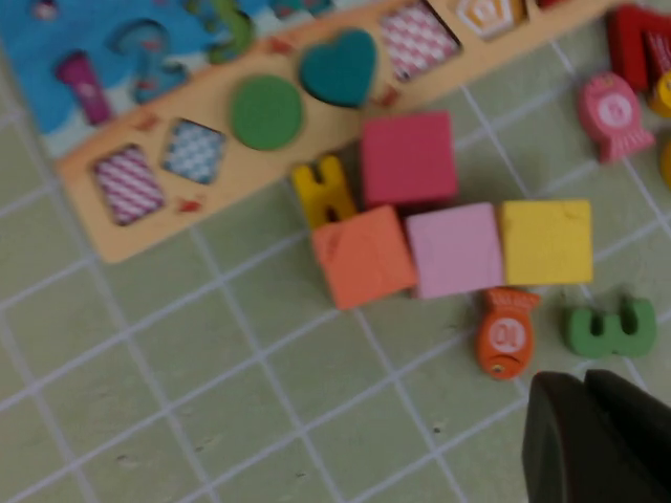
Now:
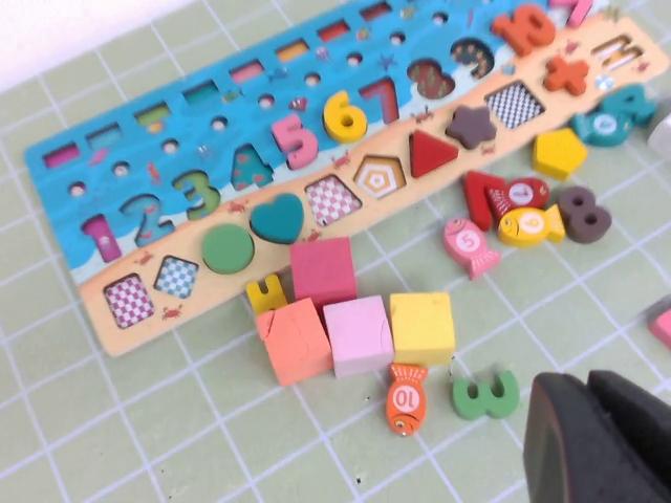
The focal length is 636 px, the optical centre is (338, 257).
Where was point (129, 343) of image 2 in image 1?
[132, 246]
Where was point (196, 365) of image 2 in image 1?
[225, 278]
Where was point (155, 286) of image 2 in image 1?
[164, 164]
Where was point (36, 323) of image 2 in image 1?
[2, 209]
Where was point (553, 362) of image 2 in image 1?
out of view
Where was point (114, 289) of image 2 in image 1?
[105, 166]
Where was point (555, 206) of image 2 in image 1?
out of view
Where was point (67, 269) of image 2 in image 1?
[37, 134]
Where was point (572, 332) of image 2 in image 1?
out of view
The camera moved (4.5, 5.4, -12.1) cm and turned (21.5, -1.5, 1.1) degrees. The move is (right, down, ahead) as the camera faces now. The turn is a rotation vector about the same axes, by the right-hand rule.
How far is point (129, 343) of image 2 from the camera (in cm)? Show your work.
Same point in image 1: (132, 246)
Lens distortion: small
With the camera's turn undone = (132, 246) rotated by (-21.5, 1.5, -1.1) degrees = (139, 498)
Parallax in y = 498 − 343 = 155 px
Pixels from centre = 498 − 257 = 241 px
Depth = (focal length × move down − pixels from centre × move ahead) / parallax = (636 × 5.4 − 241 × (-12.1)) / 155 = (3434.4 − (-2916.1)) / 155 = 6350.5 / 155 = 41.0 cm
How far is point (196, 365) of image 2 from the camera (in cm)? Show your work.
Same point in image 1: (225, 278)
Lens distortion: small
With the camera's turn undone = (225, 278) rotated by (-21.5, 1.5, -1.1) degrees = (236, 534)
Parallax in y = 534 − 365 = 169 px
Pixels from centre = 534 − 257 = 277 px
Depth = (focal length × move down − pixels from centre × move ahead) / parallax = (636 × 5.4 − 277 × (-12.1)) / 169 = (3434.4 − (-3351.7)) / 169 = 6786.1 / 169 = 40.2 cm
